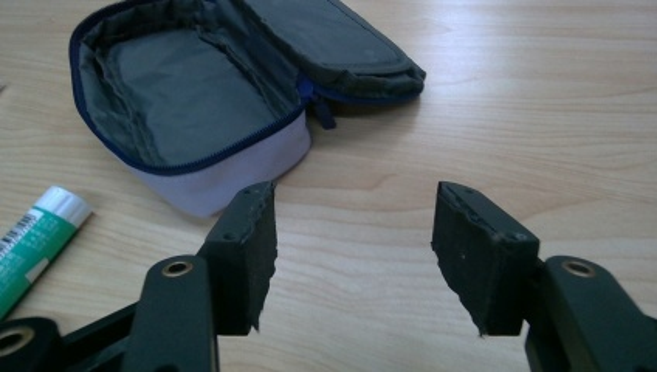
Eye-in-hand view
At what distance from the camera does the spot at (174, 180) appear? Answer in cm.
17.9 centimetres
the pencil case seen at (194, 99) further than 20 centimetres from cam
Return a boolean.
true
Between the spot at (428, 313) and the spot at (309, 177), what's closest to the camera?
the spot at (428, 313)
